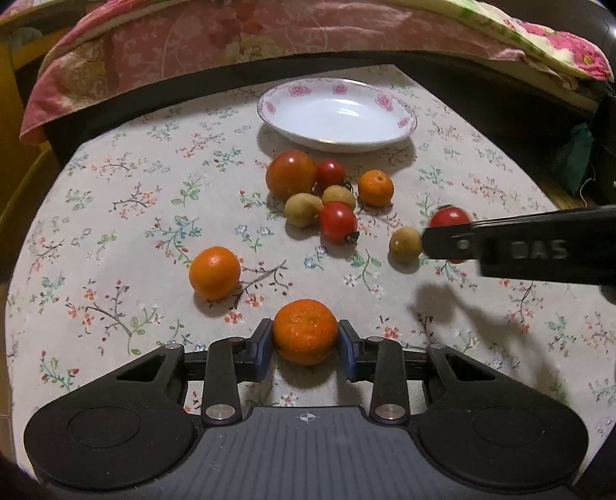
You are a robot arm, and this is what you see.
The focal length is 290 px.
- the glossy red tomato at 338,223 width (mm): 27
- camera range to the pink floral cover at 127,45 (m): 0.269
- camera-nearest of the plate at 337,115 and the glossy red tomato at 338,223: glossy red tomato
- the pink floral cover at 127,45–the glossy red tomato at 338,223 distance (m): 0.412
